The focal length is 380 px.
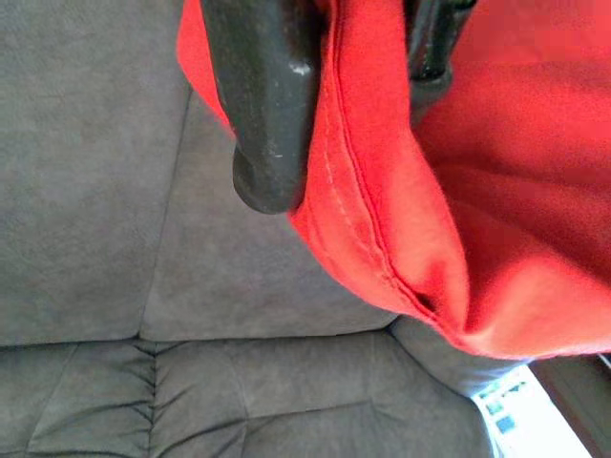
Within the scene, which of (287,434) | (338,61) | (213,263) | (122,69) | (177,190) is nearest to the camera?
(338,61)

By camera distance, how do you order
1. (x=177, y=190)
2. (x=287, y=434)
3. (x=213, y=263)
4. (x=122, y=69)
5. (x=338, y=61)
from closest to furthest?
(x=338, y=61), (x=122, y=69), (x=177, y=190), (x=213, y=263), (x=287, y=434)

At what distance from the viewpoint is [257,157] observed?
2.60 inches

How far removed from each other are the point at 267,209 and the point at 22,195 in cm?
36.9

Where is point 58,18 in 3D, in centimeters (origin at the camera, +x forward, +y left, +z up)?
(28.0, 18.7, 15.8)

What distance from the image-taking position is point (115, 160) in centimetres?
35.7

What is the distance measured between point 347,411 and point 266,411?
0.144 metres

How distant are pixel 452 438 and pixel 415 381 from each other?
12.0cm

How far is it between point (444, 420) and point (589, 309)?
774 mm

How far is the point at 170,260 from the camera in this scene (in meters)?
0.474

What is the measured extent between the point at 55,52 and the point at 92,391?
1.545 ft

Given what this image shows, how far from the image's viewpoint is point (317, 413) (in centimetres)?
64.4

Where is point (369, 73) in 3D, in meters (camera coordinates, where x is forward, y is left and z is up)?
(0.051, -0.009, 0.021)

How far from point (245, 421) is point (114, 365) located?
8.87 inches

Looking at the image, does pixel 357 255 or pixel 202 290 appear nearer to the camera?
pixel 357 255

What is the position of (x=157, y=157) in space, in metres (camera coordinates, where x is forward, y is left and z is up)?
(0.375, 0.151, 0.070)

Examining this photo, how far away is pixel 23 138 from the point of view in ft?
1.026

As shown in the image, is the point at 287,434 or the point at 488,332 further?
the point at 287,434

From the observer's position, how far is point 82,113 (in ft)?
1.045

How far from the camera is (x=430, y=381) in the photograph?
74.8 centimetres

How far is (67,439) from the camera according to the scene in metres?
0.515

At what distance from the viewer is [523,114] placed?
0.310ft

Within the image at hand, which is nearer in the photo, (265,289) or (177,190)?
(177,190)
